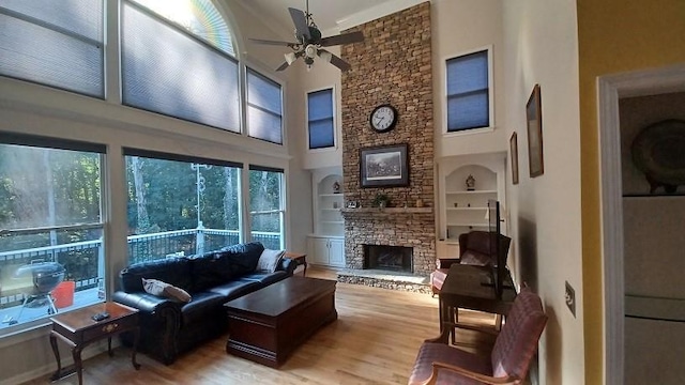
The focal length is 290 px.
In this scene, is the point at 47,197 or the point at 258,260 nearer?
the point at 47,197

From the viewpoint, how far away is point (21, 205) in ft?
8.95

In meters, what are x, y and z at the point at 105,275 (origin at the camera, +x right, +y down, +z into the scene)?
(-2.70, 0.94, 3.25)

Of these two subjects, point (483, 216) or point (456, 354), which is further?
point (483, 216)

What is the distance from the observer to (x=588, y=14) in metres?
1.09

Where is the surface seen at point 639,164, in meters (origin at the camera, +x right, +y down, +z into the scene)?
(1.32, -0.13, 1.27)

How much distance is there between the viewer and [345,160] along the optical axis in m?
6.24

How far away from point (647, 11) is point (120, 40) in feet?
15.2

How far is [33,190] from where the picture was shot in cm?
281

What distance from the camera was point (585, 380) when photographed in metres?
1.14

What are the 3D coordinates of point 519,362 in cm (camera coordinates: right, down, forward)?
(100, 96, 161)

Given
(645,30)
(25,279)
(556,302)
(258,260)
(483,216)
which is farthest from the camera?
(483,216)

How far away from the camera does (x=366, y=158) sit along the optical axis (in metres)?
5.99

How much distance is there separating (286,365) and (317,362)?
301 mm

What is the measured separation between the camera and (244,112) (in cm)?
526

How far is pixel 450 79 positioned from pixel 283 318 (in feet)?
16.2

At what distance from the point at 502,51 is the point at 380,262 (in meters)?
4.49

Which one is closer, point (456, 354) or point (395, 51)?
point (456, 354)

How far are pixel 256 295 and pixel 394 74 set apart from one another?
15.7 ft

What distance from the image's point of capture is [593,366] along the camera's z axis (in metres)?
1.11

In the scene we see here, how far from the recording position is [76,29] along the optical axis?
3.07 m

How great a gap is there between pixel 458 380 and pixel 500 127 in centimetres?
437

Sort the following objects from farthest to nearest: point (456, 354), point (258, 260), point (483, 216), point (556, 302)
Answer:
point (483, 216)
point (258, 260)
point (456, 354)
point (556, 302)
